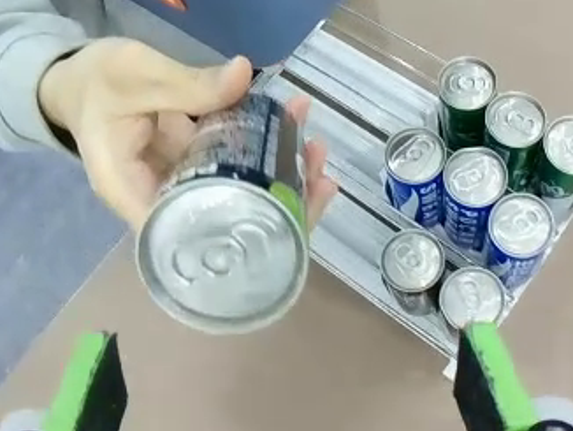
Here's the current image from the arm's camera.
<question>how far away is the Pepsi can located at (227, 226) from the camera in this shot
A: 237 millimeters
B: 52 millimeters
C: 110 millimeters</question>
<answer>A</answer>
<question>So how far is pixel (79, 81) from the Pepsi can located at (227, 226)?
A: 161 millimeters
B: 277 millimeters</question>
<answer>A</answer>
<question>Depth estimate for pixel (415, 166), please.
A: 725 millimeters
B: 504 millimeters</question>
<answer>B</answer>
